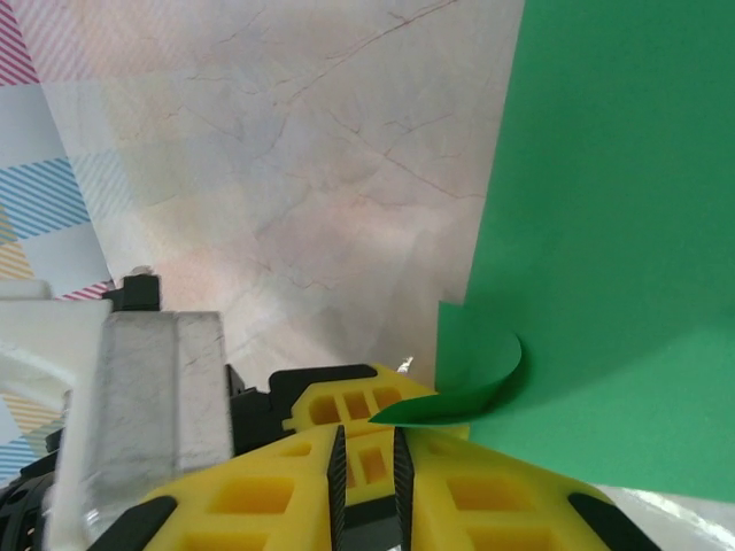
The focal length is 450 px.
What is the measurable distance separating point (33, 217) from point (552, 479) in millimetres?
674

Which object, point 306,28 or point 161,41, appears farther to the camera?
point 161,41

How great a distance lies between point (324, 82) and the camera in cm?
15.9

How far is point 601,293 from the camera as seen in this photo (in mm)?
110

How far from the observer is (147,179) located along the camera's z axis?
13.36 inches

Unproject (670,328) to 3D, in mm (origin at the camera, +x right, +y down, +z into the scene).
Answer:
(70, 12, 101)

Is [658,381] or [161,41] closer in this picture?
[658,381]

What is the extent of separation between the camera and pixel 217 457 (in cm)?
7.9

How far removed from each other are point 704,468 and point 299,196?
0.536 feet

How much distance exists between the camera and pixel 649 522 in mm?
127

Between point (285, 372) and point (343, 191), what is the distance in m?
0.07

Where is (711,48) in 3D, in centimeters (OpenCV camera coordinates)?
(6.3, -4.1, 8.1)

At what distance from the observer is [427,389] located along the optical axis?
0.17m

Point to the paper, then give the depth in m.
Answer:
(620,230), 0.102 m

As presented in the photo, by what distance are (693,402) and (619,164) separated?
57 mm

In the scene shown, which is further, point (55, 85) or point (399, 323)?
point (55, 85)

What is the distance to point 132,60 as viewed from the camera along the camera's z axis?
279 millimetres

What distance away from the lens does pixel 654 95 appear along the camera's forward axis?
0.294 feet
